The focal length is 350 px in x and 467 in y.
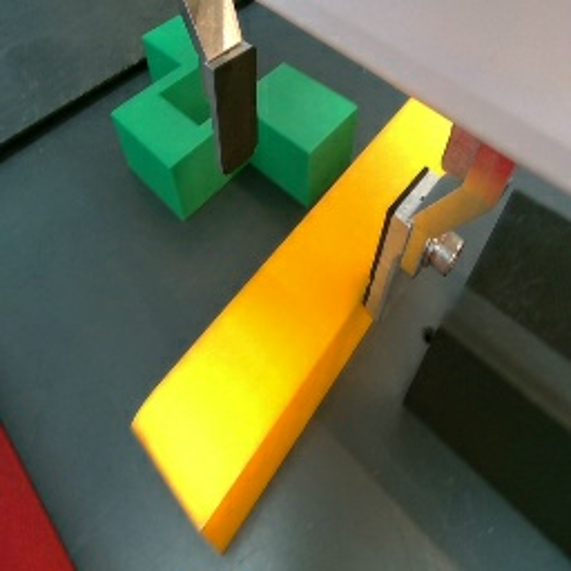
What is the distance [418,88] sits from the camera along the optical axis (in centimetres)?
6.5

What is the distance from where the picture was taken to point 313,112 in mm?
202

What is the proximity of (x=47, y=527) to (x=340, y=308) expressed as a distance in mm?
124

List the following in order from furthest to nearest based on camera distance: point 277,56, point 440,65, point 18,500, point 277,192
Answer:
point 277,56, point 277,192, point 18,500, point 440,65

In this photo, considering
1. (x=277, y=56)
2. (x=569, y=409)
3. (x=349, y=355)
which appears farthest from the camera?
(x=277, y=56)

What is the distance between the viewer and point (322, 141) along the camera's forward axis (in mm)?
190

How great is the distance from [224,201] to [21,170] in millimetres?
142

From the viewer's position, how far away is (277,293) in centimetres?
13.5

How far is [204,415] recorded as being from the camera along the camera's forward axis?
113 millimetres

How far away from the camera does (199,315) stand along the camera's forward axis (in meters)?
0.176

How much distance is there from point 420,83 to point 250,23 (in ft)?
1.008

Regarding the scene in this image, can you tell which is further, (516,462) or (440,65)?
(516,462)

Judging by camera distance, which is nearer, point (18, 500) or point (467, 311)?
point (18, 500)

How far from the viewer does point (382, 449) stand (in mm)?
143

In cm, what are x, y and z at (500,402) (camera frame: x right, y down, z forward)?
(7.1, 2.7, 11.0)

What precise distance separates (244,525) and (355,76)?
0.824 ft

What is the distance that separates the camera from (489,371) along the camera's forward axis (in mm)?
107

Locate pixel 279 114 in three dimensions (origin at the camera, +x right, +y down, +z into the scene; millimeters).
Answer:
(1, -75, 202)

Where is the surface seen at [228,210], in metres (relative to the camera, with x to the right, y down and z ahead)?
(-0.030, -0.035, 0.210)

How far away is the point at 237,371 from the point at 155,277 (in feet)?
0.292

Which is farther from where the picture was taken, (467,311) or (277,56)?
(277,56)

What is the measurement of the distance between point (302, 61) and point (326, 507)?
256mm

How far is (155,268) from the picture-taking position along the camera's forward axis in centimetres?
19.0
